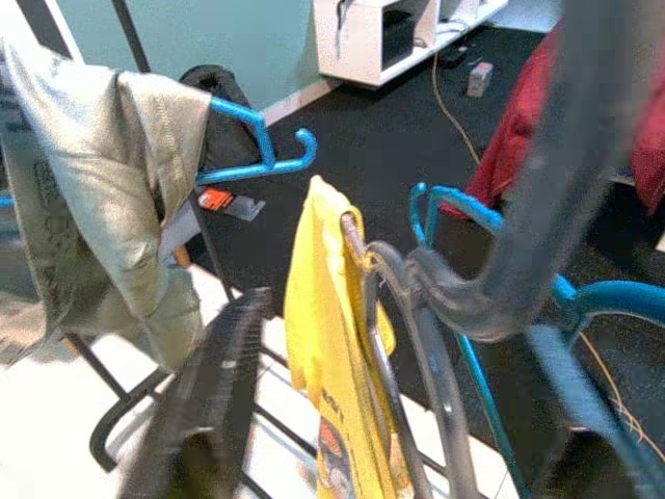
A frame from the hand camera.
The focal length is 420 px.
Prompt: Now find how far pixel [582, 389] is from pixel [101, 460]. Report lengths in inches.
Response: Approx. 40.1 in

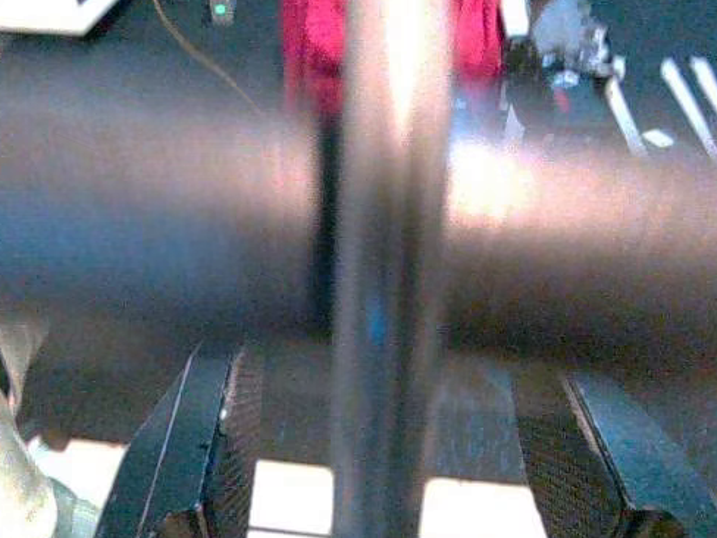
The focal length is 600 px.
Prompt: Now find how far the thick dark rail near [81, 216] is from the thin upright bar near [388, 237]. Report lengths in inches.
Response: Approx. 1.3 in

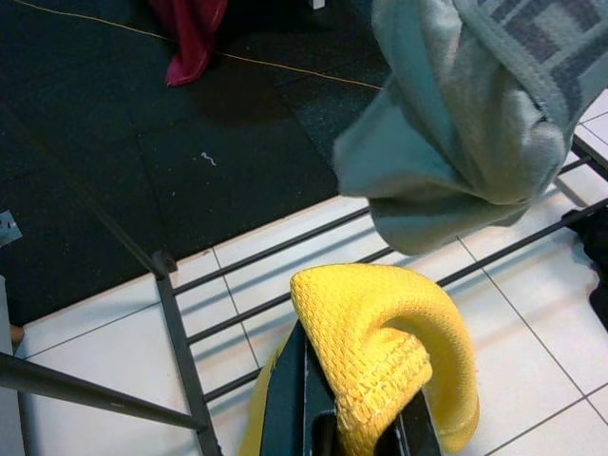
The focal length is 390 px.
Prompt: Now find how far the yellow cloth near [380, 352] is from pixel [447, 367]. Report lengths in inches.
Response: Approx. 1.8 in

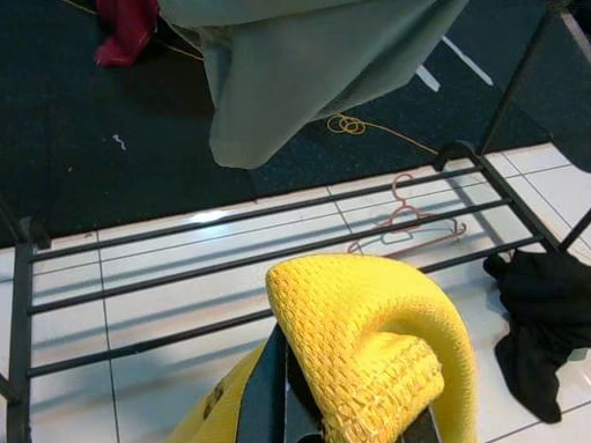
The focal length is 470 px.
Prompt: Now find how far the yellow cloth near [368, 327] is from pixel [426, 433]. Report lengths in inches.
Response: Approx. 0.7 in

